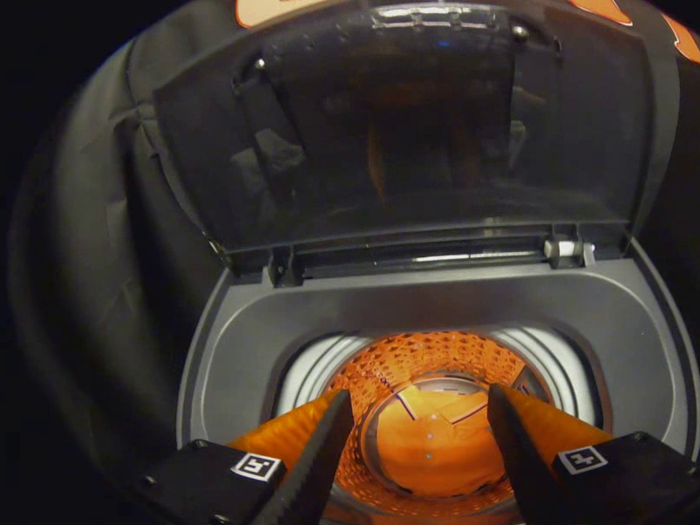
(1) 0.25 m: is the tinted lid at (411, 124) farther than that from the camera?
Solution: No.
(2) camera to the washing machine at (437, 307) longer than camera to pixel (622, 285)?
Solution: Yes.
(3) Distance of pixel (218, 304) from camera < 0.11 m?
Solution: No.
(4) Say the depth of pixel (299, 228). (in meters)
Solution: 0.208 m.
